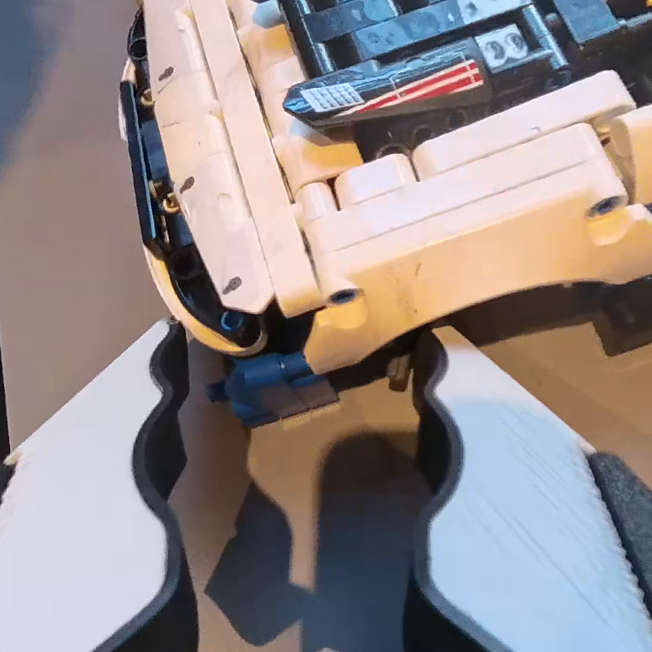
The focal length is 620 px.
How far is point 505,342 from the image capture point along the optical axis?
0.511 feet

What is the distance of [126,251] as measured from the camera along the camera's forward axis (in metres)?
0.186

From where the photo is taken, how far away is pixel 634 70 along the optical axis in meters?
0.124

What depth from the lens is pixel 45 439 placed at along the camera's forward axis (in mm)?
92

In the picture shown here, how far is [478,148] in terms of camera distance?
4.66 inches

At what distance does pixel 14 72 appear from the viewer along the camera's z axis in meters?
0.221

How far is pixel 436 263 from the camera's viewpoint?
4.62 inches

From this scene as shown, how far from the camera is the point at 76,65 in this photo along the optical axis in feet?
0.712

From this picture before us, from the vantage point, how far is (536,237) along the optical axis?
11.6cm
